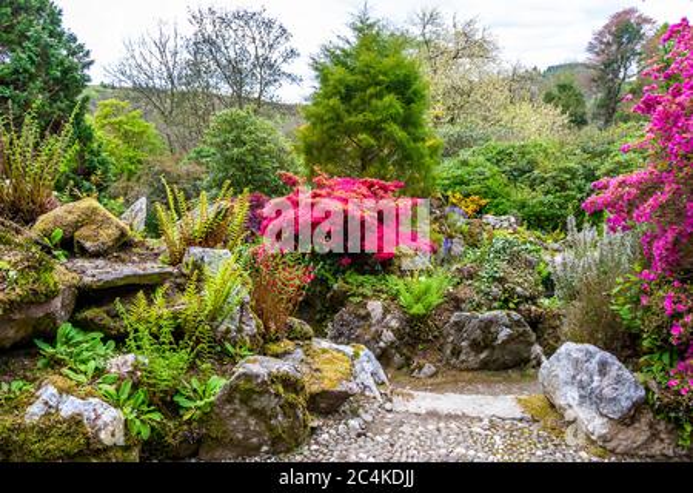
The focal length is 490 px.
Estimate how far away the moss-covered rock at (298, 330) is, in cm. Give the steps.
Opposite edges: (286, 331), (314, 332)
Actual size ≈ 22.7 cm
Size in pixels = √((314 - 286)² + (332 - 331)²) = 28 px
Depth = focal length · actual size / size in pixels = 490 · 22.7 / 28 = 397.2 cm
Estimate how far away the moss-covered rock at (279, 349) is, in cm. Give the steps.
Opposite edges: (263, 352), (295, 345)
Actual size ≈ 24.0 cm
Size in pixels = √((295 - 263)² + (352 - 345)²) = 33 px
Depth = focal length · actual size / size in pixels = 490 · 24.0 / 33 = 356.4 cm
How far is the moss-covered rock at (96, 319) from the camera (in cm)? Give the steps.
Opposite edges: (77, 325), (122, 320)
Actual size ≈ 29.0 cm
Size in pixels = √((122 - 77)² + (325 - 320)²) = 45 px
Depth = focal length · actual size / size in pixels = 490 · 29.0 / 45 = 315.8 cm
